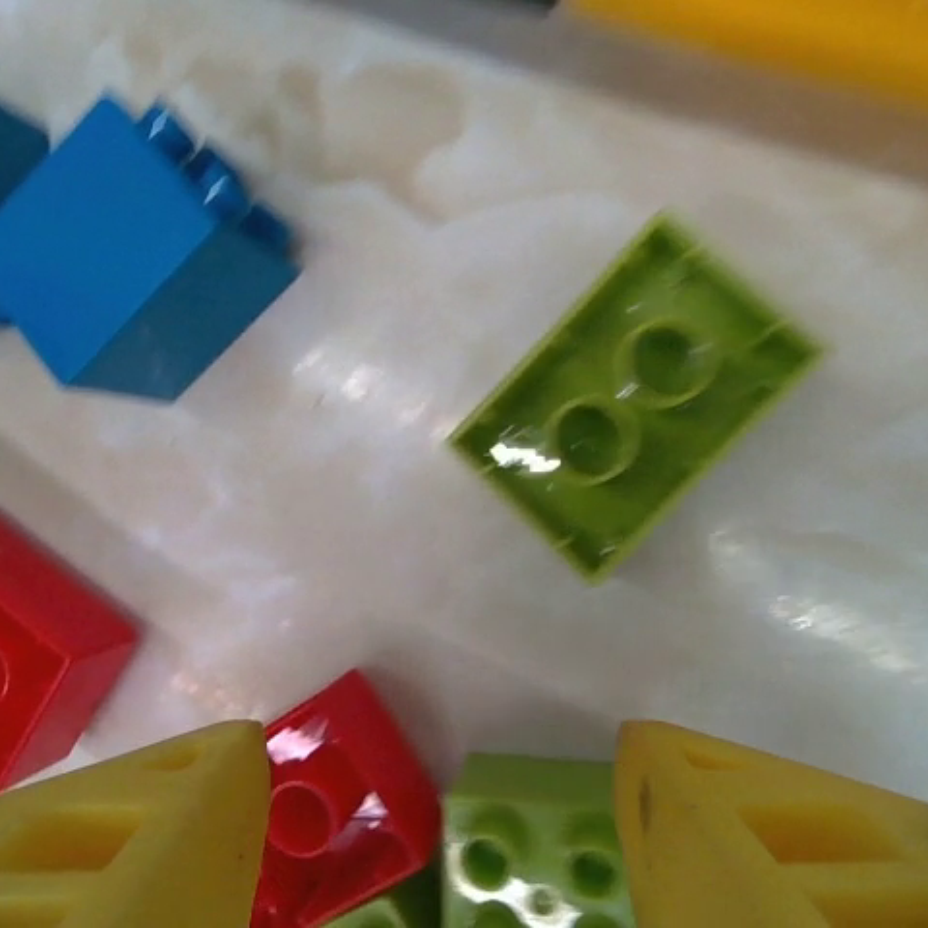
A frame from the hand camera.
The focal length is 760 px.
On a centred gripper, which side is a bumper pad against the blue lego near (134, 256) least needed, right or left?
right

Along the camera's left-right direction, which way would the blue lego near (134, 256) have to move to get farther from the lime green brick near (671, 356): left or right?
left

